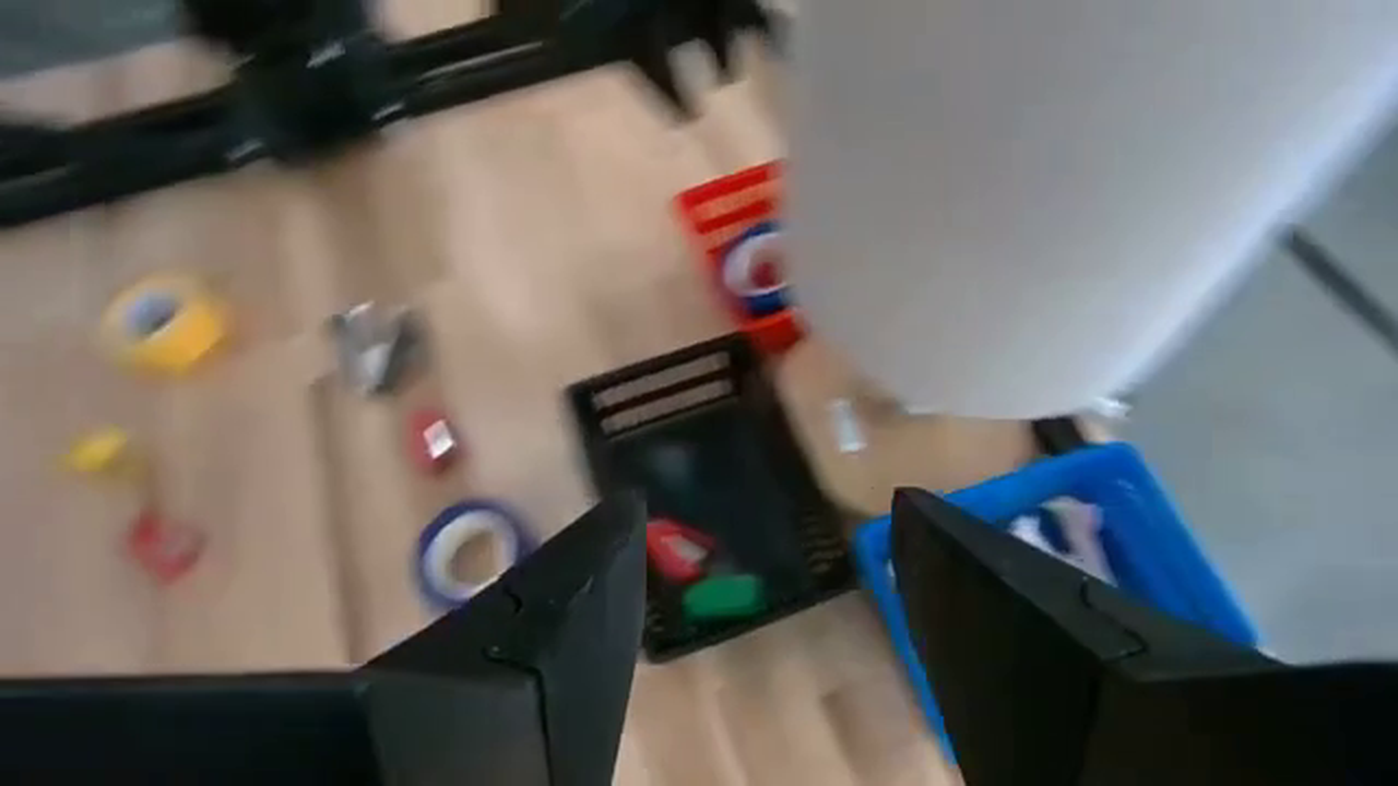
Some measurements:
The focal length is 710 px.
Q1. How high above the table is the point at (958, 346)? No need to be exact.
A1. 21 cm

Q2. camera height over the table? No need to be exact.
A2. 39 cm

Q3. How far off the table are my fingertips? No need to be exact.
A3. 29 cm

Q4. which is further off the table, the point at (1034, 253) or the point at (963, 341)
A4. the point at (1034, 253)

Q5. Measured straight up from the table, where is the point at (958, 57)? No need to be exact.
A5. 30 cm

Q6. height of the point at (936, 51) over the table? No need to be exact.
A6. 30 cm

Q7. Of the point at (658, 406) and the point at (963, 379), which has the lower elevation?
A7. the point at (658, 406)

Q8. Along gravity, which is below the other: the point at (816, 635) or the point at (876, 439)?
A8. the point at (816, 635)

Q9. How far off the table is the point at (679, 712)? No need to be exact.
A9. 0 cm

